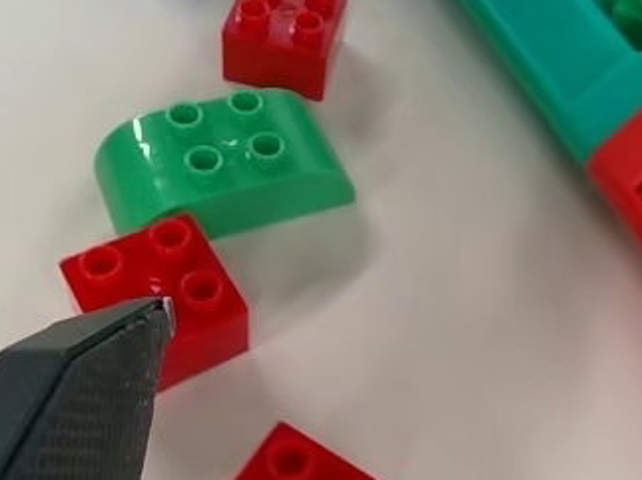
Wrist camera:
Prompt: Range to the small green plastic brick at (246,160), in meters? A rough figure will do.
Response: ~0.20m.

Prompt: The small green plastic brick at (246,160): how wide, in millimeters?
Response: ~35mm.

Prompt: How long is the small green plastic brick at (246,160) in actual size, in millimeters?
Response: ~59mm.

